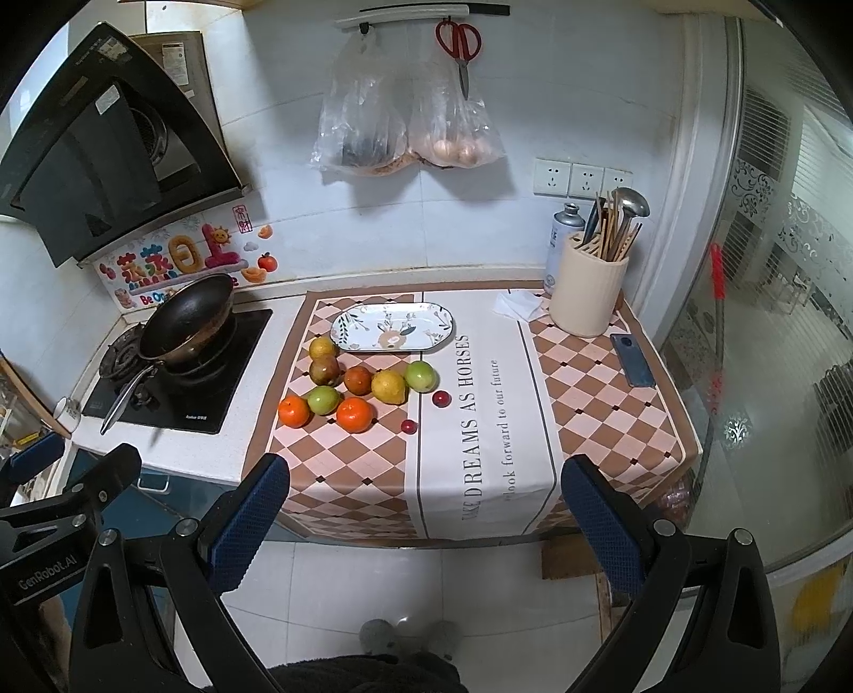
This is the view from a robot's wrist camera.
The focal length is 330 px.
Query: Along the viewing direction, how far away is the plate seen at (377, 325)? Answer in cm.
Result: 76.5
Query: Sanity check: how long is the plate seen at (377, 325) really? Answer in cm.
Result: 28.0
